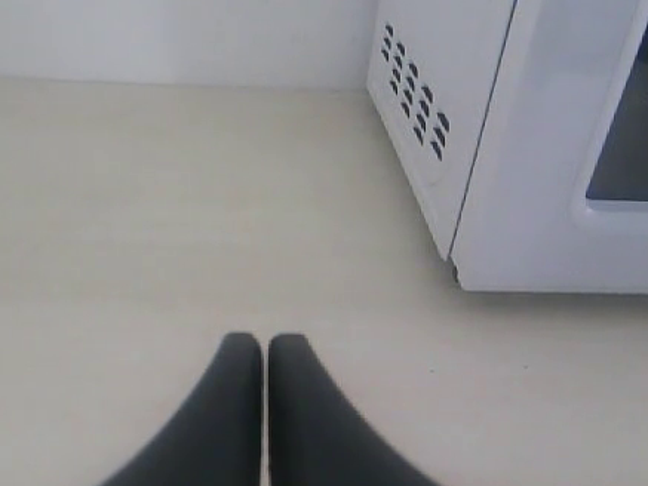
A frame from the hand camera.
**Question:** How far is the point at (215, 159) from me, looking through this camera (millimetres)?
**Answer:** Around 554 mm.

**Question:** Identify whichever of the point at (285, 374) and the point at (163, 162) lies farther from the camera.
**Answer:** The point at (163, 162).

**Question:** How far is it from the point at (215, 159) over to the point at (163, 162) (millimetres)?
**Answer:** Around 40 mm.

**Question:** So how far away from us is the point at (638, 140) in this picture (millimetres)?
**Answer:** Around 365 mm.

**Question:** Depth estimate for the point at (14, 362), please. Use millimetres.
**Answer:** Around 360 mm.

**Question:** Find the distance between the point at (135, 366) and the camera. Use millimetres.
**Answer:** Around 367 mm.

